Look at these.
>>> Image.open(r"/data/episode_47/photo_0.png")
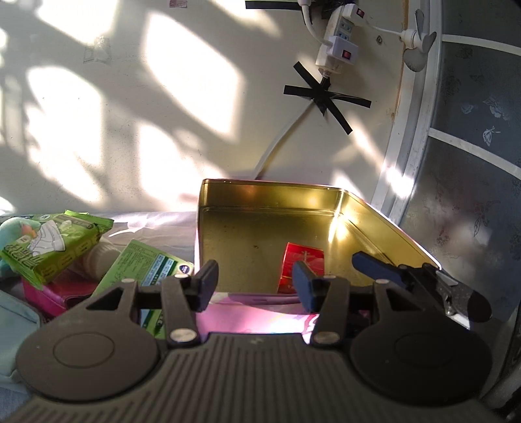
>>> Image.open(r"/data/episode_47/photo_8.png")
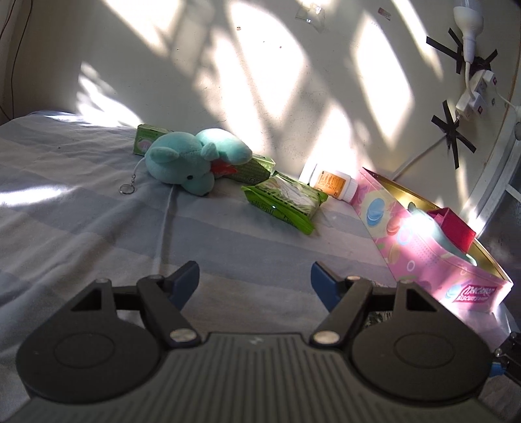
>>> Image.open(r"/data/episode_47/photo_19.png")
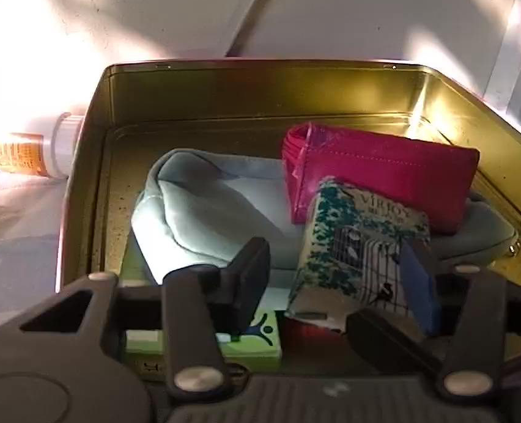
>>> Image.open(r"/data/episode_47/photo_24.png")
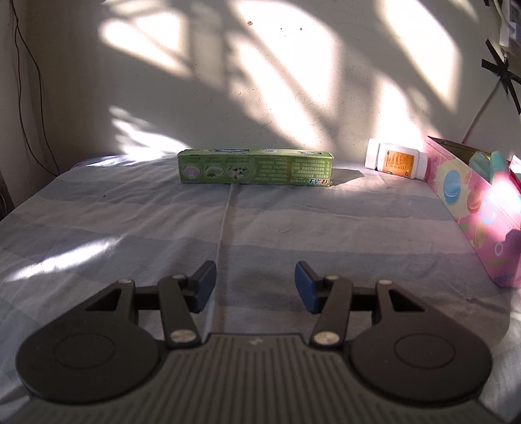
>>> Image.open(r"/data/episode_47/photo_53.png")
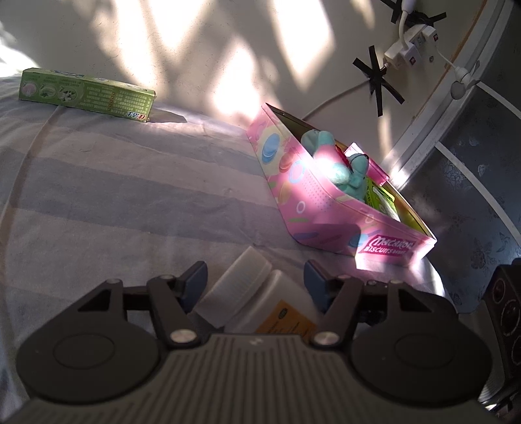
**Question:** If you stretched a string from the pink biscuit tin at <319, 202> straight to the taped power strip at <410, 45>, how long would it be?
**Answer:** about 451 mm

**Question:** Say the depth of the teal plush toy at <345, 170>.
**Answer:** about 292 mm

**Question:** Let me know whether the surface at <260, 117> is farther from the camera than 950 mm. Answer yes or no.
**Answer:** no

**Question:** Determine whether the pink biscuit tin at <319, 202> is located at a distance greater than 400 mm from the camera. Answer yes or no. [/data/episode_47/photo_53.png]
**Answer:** no

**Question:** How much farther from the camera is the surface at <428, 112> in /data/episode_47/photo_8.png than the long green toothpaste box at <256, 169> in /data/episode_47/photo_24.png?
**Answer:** 109 mm

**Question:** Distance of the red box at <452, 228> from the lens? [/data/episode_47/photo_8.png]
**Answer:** about 311 mm

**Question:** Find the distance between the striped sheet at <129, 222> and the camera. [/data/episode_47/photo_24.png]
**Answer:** about 237 mm

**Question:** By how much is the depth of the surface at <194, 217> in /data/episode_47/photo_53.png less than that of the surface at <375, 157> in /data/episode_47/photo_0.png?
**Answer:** 373 mm

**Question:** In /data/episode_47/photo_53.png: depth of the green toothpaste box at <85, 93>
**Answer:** about 220 mm

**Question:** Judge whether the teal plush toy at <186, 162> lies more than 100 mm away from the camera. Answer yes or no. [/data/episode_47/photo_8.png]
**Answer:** yes

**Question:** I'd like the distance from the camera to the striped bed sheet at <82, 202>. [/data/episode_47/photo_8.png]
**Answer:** about 181 mm

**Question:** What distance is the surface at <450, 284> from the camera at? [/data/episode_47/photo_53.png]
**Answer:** about 500 mm

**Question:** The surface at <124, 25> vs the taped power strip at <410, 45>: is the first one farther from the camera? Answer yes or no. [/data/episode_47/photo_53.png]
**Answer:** no

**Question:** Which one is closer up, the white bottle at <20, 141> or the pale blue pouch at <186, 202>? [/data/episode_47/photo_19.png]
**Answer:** the pale blue pouch

